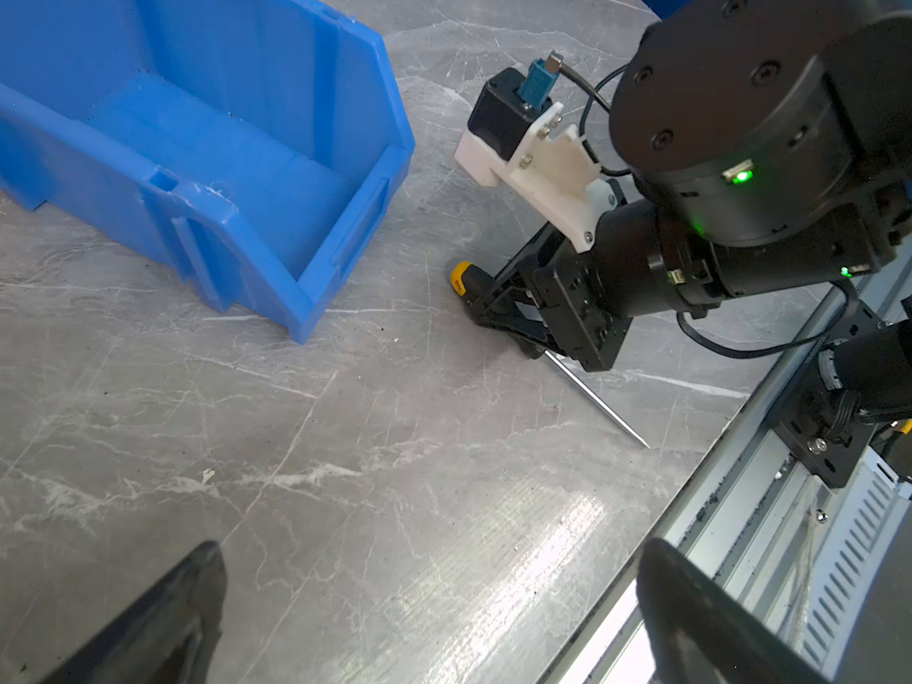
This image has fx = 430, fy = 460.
What move in the gripper's own frame would carry the fingertips to the bin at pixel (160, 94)?
Answer:
21.2 cm to the left / 8.6 cm up / 31.3 cm forward
